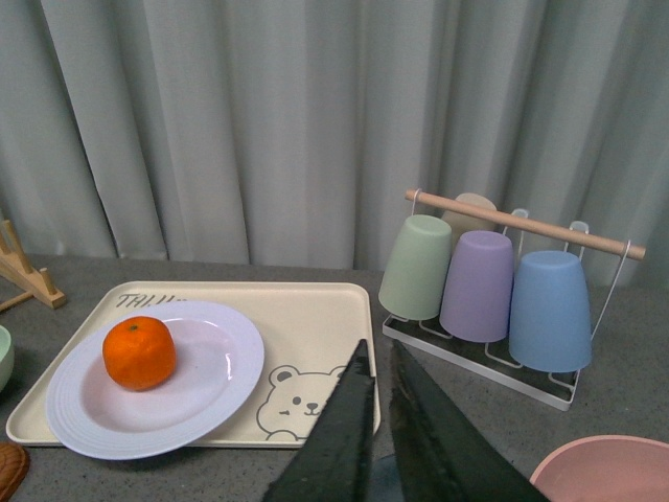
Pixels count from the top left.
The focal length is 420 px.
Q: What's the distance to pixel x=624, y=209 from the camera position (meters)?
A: 0.608 meters
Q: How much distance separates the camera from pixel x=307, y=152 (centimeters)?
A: 58.4 centimeters
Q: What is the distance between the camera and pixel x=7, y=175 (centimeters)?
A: 65.2 centimeters
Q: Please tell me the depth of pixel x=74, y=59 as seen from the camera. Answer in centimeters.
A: 52.5 centimeters
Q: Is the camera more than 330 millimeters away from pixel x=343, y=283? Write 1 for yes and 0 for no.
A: 1
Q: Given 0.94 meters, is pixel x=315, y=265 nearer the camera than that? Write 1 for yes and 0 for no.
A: 1
